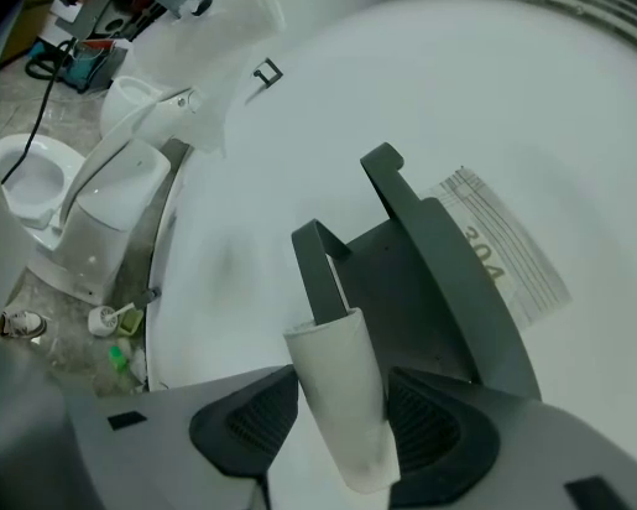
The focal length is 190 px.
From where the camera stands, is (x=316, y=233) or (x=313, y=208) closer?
(x=316, y=233)

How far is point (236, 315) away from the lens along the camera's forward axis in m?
0.279

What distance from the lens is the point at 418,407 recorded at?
0.175ft

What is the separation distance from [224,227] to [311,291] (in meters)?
0.363

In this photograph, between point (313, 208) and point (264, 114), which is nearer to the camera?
point (313, 208)

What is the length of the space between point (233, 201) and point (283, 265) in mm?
263

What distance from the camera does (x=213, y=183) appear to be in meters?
0.562

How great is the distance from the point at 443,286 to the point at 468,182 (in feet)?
0.292

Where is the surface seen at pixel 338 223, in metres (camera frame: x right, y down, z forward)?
(0.023, -0.038, 0.221)

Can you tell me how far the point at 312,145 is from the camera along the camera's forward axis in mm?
312

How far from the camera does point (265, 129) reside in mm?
479

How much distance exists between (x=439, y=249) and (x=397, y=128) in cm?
23.6

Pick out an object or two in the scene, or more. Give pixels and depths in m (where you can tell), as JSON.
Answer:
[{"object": "old roll", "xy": [338, 368], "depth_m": 0.079}, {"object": "flat loose sheet", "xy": [317, 506]}]

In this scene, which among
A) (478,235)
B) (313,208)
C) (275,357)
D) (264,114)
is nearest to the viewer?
(478,235)

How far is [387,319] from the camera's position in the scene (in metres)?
0.155

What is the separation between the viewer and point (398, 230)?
17.6 cm

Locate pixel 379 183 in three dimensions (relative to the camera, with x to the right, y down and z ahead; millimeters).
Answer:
(32, -40, 96)

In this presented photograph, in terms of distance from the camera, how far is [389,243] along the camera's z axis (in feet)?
0.583
